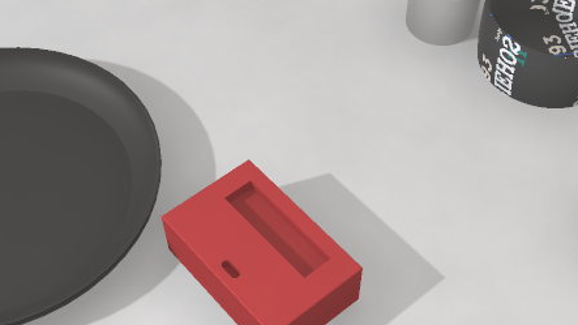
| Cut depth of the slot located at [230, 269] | 0.3 in |
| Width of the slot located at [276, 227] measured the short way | 0.7 in |
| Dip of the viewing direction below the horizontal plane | 52 deg |
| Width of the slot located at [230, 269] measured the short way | 0.2 in |
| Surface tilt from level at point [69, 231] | 0 deg |
